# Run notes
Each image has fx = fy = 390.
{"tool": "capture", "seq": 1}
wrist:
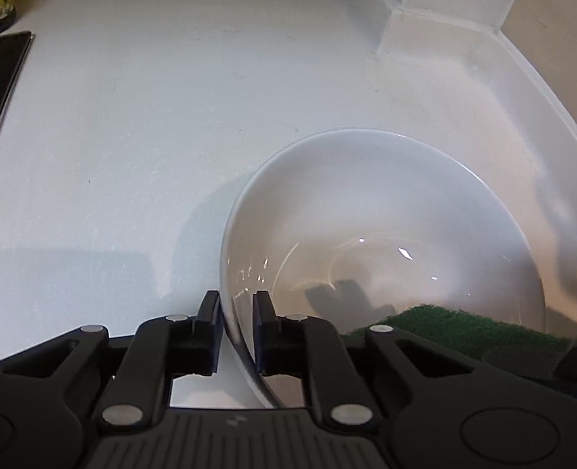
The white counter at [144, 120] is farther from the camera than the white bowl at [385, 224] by 42 millimetres.
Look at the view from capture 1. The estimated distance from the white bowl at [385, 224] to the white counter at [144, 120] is 182 millimetres.
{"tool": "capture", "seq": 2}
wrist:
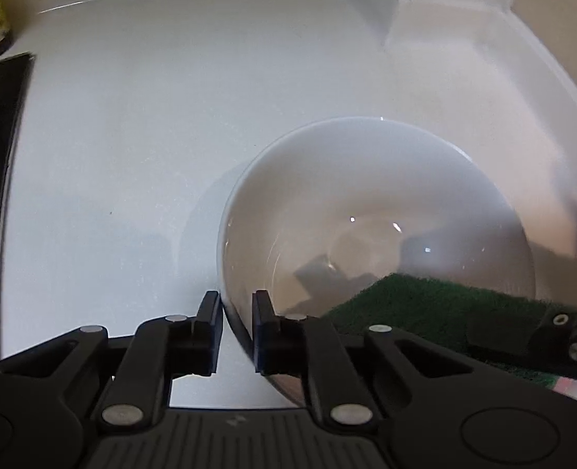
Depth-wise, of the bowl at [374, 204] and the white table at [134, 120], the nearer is the bowl.
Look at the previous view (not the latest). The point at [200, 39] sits 323 millimetres from the camera.
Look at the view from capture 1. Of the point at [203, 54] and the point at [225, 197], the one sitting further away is the point at [203, 54].
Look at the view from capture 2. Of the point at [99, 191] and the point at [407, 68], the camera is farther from the point at [407, 68].
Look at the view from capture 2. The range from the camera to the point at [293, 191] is 184 millimetres.
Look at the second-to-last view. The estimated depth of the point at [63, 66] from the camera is 277 millimetres.
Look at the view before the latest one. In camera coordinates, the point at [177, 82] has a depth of 288 millimetres.
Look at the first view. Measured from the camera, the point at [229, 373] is 189 millimetres away.
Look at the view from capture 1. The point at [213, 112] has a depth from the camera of 279 millimetres.
